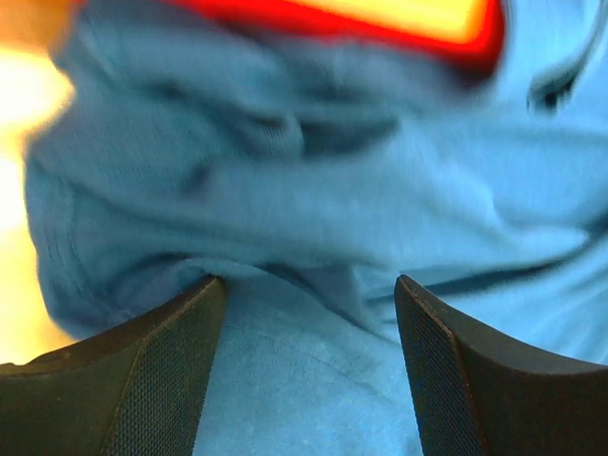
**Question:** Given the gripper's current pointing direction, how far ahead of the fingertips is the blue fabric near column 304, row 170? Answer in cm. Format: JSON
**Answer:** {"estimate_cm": 2.2}

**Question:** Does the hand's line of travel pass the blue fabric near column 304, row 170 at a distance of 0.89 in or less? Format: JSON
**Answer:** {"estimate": false}

